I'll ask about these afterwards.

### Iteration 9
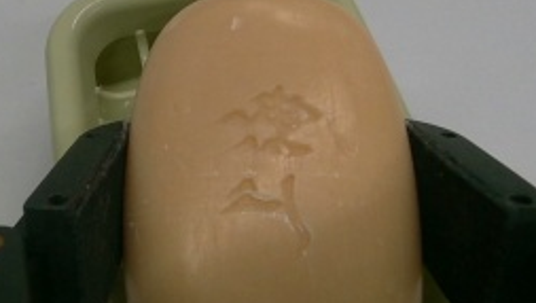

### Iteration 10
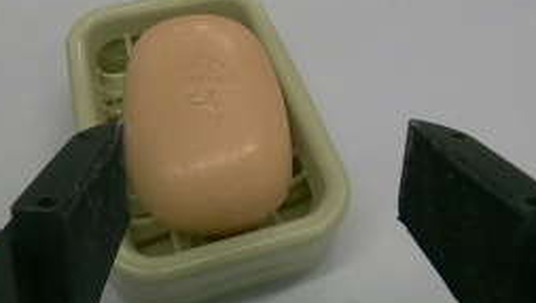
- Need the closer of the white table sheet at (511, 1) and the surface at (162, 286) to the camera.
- the surface at (162, 286)
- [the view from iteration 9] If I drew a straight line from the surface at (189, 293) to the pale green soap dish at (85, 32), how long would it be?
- I get 81 mm.
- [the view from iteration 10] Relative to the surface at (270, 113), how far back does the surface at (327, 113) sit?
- It's 58 mm farther away.
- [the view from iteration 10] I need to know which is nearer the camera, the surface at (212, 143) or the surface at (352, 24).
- The surface at (212, 143) is the nearer one.
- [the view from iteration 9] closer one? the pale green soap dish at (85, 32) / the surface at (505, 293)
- That's the surface at (505, 293).
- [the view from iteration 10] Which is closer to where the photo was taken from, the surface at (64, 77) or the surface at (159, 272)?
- The surface at (159, 272), I think.
